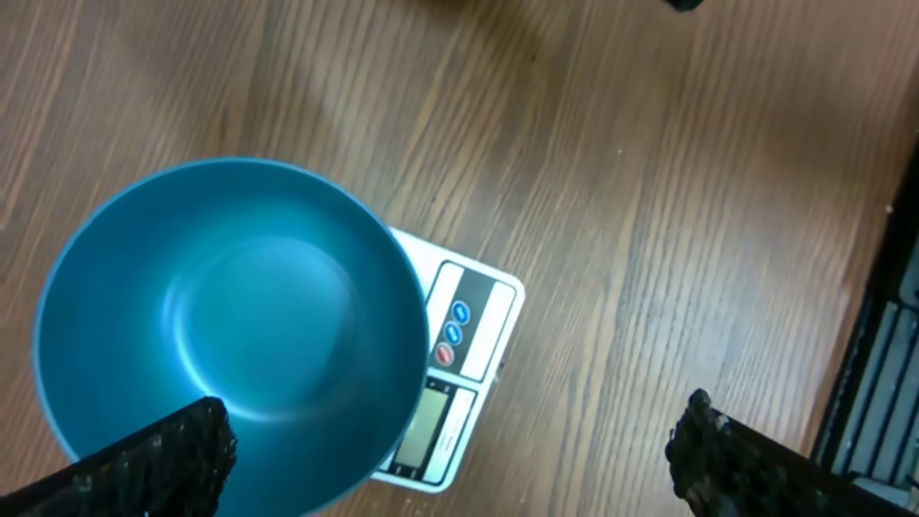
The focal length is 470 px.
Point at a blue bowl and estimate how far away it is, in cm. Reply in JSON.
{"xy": [231, 316], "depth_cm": 26.5}
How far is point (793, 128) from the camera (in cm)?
35.4
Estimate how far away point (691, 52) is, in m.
0.34
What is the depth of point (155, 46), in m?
0.29
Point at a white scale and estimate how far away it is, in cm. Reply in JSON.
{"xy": [467, 338], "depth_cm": 30.6}
